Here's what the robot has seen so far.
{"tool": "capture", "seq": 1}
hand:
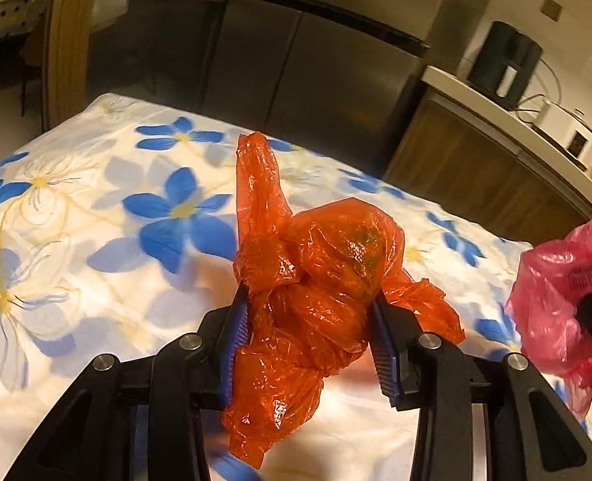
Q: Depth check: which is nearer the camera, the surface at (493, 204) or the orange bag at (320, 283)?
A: the orange bag at (320, 283)
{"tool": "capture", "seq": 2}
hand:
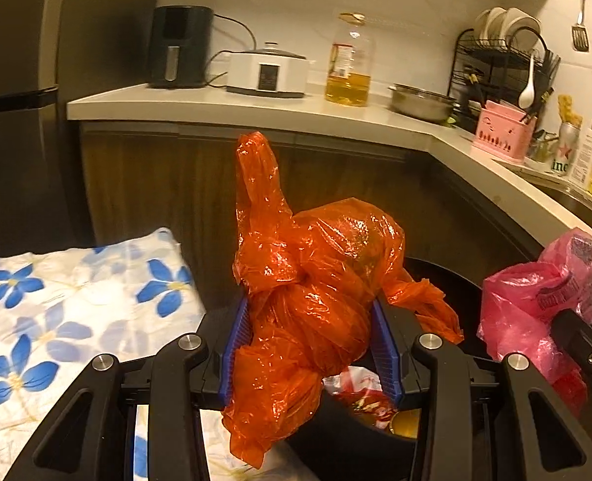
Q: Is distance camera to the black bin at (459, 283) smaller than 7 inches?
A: nope
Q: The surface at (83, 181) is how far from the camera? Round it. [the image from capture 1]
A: 8 inches
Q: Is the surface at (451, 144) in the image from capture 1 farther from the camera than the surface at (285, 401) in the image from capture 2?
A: yep
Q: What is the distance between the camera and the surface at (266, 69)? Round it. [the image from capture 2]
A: 31 inches
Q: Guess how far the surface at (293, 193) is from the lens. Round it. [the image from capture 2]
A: 31 inches
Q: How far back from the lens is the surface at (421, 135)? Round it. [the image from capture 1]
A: 31 inches
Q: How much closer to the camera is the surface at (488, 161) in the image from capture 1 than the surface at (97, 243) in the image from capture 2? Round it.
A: 6 inches
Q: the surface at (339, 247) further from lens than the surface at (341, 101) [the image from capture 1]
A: nope
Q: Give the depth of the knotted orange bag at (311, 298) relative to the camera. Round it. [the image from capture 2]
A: 4 inches
